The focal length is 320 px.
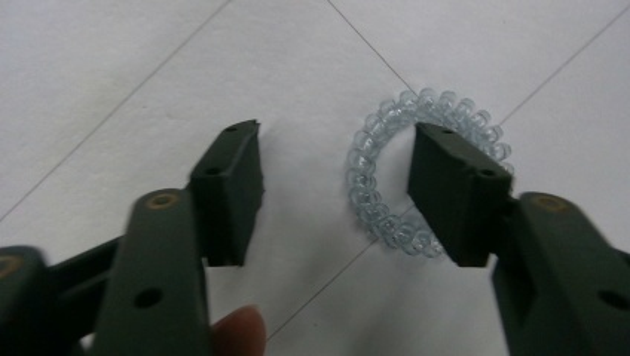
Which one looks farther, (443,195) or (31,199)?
(31,199)

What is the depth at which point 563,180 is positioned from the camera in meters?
0.11

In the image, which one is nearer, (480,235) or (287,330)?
(480,235)

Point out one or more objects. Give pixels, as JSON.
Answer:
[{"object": "coil hair tie", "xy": [372, 184]}]

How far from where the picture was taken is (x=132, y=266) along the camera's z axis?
54 mm

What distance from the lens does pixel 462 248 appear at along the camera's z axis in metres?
0.07

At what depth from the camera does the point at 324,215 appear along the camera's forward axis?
11.0 cm

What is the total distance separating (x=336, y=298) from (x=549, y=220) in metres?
0.07

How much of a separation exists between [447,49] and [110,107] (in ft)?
0.38

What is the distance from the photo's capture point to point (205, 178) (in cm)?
7.1

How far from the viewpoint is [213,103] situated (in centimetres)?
11.0

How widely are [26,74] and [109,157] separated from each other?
4.0 centimetres

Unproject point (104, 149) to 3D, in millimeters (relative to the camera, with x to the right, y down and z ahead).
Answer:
(-73, -10, 111)

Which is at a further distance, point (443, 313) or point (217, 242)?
point (443, 313)

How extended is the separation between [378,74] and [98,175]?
0.335 feet

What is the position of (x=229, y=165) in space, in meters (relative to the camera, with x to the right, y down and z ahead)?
(-0.020, -0.003, 0.074)

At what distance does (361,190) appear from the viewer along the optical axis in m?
0.11

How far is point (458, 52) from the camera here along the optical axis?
0.354 feet
